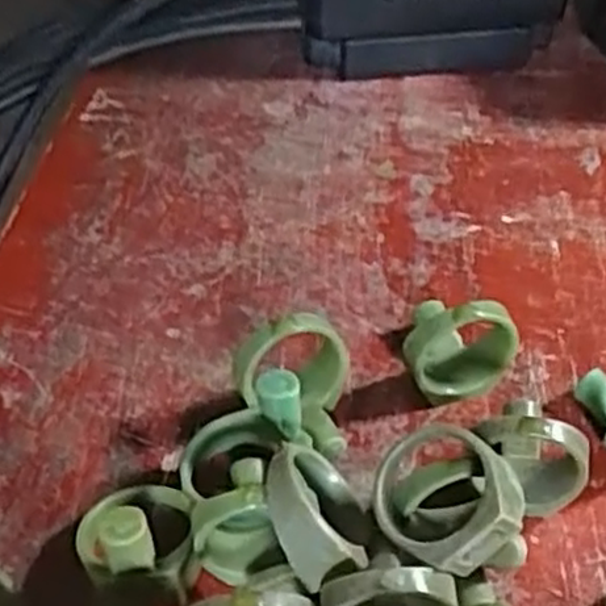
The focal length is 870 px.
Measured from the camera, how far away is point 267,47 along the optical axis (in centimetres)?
28.7

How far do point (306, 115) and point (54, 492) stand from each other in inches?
5.46

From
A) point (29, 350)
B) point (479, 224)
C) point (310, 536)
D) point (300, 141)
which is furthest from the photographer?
point (300, 141)

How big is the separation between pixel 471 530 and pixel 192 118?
0.167 meters

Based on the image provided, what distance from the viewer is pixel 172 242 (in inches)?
9.14

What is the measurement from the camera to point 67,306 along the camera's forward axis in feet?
0.716

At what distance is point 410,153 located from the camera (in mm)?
255

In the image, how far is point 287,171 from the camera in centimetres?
25.1

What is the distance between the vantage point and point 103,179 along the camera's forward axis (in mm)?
253

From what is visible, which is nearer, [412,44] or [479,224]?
[479,224]

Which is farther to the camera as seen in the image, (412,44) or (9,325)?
(412,44)

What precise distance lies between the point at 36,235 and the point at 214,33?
0.302ft

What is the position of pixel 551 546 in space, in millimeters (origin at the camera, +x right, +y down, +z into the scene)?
(50, 49, 168)

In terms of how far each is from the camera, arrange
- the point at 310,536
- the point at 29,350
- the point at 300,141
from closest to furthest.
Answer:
the point at 310,536
the point at 29,350
the point at 300,141

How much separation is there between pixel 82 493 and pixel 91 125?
0.125 m

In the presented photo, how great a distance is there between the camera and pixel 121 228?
0.779 feet

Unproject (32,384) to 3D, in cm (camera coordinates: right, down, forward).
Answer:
(-6.2, 1.9, 20.3)

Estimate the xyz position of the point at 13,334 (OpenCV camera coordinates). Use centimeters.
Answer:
(-6.9, 0.8, 21.3)

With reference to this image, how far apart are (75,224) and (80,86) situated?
62 mm

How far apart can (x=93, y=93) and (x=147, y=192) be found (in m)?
0.050

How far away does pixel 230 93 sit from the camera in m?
0.276

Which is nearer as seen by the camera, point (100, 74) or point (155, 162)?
point (155, 162)

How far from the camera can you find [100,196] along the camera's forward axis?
247 mm
